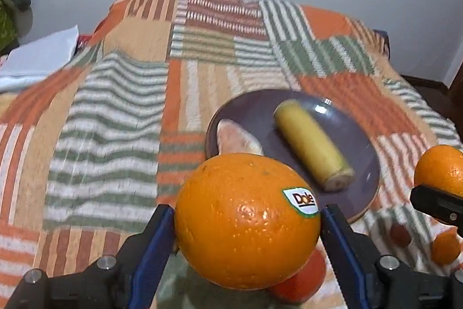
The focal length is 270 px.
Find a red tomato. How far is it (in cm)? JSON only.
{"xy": [308, 279], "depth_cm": 16.6}
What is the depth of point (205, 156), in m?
0.264
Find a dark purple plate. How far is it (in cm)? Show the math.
Position in the image: (252, 110)
Edge pixels: (221, 107), (379, 178)
Span in pixels = √((379 - 221)² + (178 - 107)²) = 173 px
Actual span ≈ 19.5 cm
Depth = focal length · actual span / span in pixels = 270 · 19.5 / 173 = 30.4 cm
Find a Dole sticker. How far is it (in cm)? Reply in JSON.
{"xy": [301, 198], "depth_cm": 10.5}
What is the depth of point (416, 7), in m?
1.380
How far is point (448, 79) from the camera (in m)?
1.823
